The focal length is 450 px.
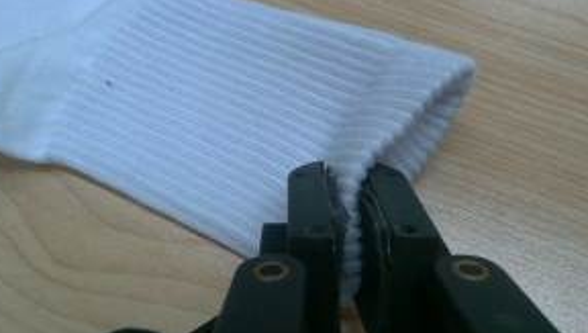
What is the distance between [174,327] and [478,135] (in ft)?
0.315

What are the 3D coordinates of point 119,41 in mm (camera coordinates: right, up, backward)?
(-56, 40, -145)

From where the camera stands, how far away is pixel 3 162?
0.435 ft

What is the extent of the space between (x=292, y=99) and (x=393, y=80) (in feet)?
0.121

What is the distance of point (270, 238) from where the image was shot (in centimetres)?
8.4

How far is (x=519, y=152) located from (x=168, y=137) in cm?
9.9

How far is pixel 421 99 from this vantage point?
0.094 metres

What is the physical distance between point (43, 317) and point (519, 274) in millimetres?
121

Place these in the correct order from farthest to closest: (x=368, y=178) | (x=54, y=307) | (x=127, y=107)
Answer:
(x=127, y=107) > (x=54, y=307) > (x=368, y=178)

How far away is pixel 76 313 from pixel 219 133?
6.0 cm

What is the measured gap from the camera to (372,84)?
10.8 centimetres

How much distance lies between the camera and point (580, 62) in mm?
130

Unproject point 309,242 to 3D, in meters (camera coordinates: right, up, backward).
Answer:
(0.003, -0.012, -0.073)

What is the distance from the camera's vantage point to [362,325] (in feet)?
0.306

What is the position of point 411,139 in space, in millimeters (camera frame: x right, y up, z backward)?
(26, 6, -99)

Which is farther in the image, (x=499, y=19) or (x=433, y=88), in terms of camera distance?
(x=499, y=19)

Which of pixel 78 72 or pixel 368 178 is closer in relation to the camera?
pixel 368 178

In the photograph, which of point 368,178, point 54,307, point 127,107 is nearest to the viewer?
point 368,178

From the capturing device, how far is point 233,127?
0.130m

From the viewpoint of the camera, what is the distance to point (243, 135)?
0.126m

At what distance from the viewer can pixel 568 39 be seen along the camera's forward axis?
133mm

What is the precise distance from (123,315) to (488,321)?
0.090 meters

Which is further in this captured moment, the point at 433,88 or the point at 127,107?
the point at 127,107
